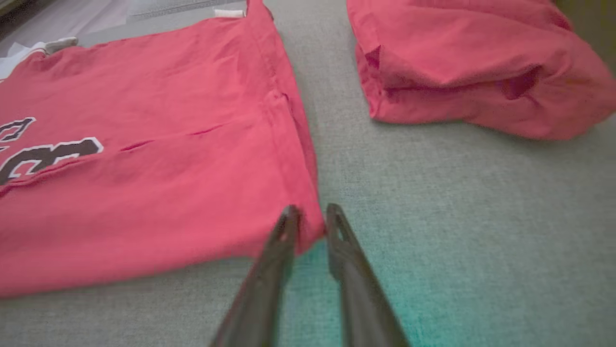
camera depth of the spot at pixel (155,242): 4.6 in.
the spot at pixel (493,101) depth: 5.1 in.
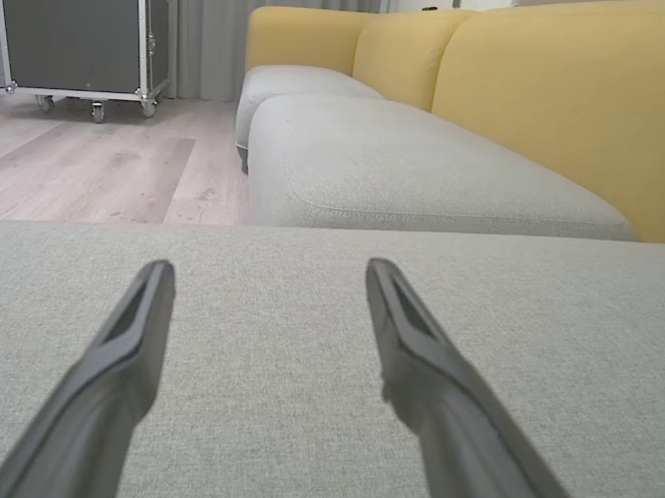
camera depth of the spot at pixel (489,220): 28.8 in.
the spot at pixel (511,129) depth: 48.7 in.
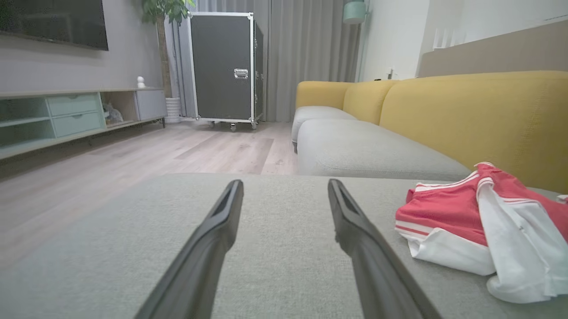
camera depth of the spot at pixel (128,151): 71.9 in.
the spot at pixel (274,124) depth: 131.6 in.
